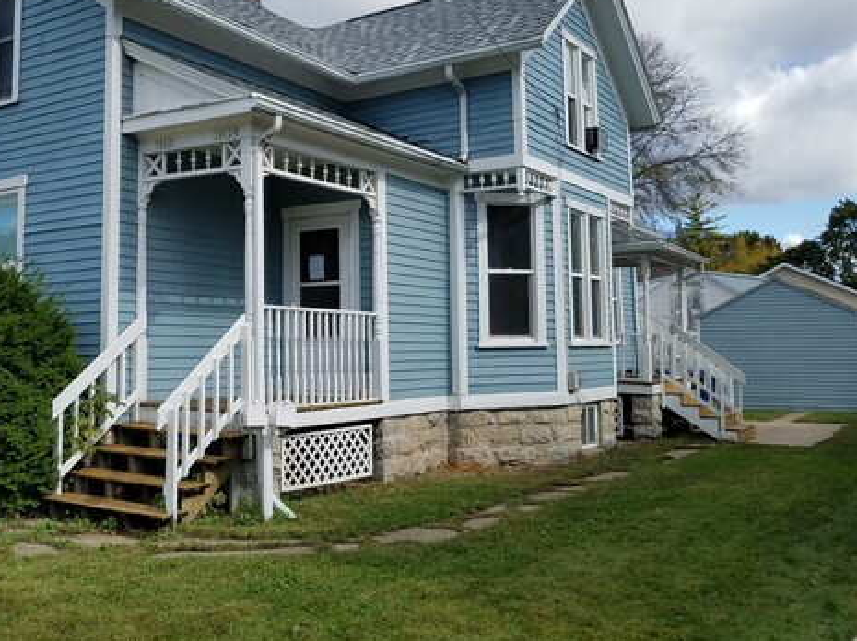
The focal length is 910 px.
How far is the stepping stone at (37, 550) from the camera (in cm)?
669.1
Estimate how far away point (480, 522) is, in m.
7.64
